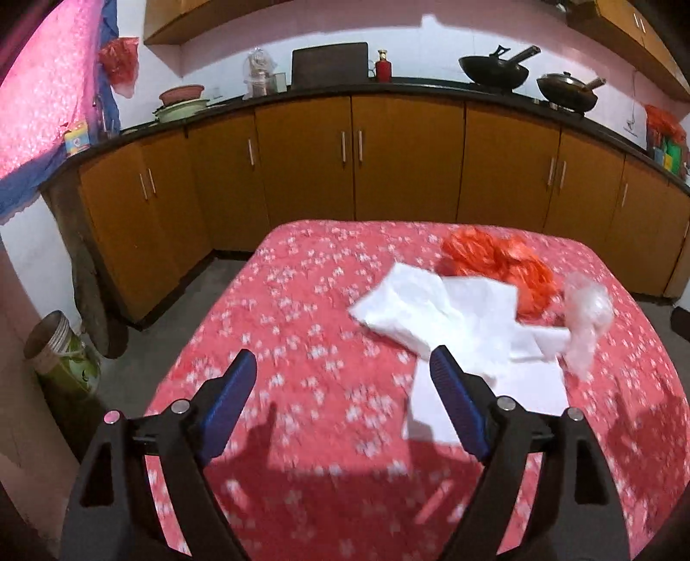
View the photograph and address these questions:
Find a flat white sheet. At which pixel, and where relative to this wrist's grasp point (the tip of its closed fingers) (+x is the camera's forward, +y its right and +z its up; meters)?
(531,389), offset (0.019, 0.139, -0.046)

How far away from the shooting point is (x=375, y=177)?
34.55 inches

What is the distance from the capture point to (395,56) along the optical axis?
98.0cm

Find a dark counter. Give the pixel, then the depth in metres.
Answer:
(327, 88), 0.718 metres

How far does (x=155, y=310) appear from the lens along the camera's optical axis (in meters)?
0.934

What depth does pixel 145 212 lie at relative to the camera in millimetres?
797

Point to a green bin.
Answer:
[65,357]

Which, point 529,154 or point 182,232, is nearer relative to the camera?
point 529,154

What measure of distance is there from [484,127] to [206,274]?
135.5 centimetres

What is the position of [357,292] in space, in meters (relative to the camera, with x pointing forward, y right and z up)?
(0.257, 0.012, -0.012)

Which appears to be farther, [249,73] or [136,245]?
[249,73]

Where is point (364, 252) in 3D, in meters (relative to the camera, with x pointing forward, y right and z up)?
(0.313, 0.024, 0.033)

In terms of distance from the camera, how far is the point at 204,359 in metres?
0.192

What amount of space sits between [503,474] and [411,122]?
90.8 cm

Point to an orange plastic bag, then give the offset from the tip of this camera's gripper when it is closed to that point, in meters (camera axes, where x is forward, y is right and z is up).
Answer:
(496,259), offset (0.089, 0.143, 0.054)

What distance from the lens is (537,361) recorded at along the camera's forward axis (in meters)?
0.167

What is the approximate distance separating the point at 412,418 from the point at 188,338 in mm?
977

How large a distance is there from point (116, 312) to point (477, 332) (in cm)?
126.6

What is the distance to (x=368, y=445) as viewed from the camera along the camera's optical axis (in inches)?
5.34

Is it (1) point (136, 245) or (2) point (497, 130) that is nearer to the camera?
(2) point (497, 130)

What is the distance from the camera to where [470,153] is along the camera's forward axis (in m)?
0.742
